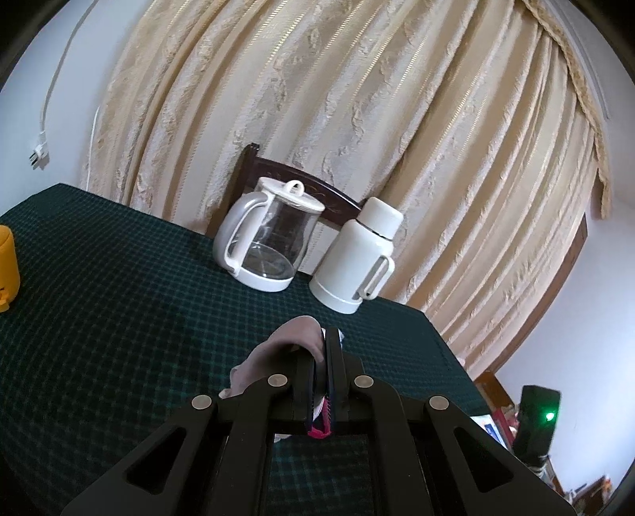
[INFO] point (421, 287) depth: 90 centimetres
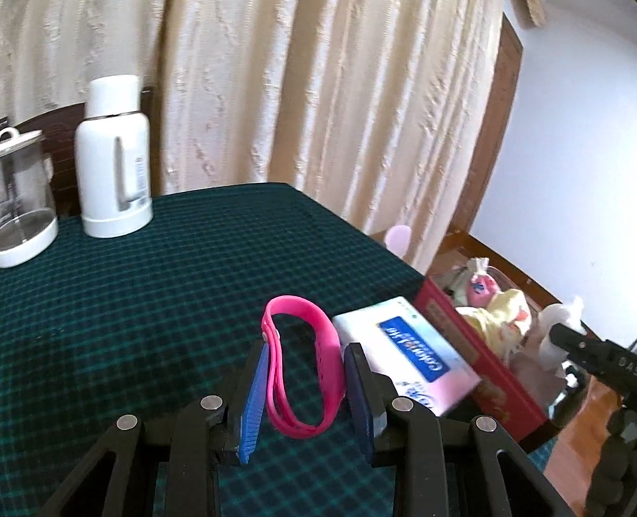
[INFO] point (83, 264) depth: 29 centimetres
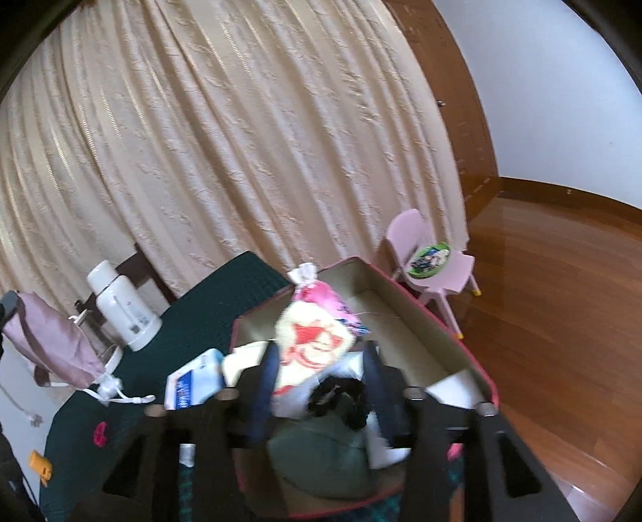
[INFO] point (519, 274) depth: 109 centimetres
